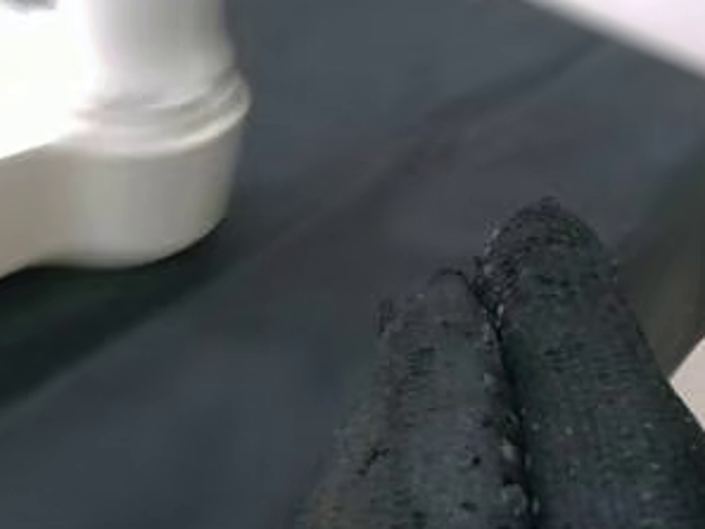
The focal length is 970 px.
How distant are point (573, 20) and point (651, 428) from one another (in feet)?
1.722

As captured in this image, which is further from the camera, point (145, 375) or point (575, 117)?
point (575, 117)

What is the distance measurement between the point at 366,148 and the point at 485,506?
33.4 centimetres

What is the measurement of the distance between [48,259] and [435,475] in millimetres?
247

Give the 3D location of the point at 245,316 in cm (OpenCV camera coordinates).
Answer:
(-3.1, 1.5, 29.0)

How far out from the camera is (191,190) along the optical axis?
29.5cm

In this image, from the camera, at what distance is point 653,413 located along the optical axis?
0.214 ft

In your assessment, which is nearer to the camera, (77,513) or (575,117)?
(77,513)

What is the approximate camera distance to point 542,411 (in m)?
0.067

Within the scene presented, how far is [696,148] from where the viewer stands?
1.481 feet

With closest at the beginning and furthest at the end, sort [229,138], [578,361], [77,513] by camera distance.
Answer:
[578,361]
[77,513]
[229,138]

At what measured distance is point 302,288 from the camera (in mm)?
306

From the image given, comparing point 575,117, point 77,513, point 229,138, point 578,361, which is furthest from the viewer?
point 575,117

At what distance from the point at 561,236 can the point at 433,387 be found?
0.026 meters

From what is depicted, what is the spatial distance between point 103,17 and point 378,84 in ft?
0.634

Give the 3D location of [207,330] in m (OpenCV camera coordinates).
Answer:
(-0.041, 0.019, 0.282)

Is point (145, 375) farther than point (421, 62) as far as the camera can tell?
No

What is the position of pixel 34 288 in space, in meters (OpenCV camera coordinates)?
(-0.090, 0.006, 0.282)

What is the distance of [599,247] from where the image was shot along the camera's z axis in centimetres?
8.8

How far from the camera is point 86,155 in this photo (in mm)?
278

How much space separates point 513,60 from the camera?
0.495 m

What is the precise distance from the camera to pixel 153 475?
0.239 m

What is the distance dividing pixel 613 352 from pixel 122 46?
225mm
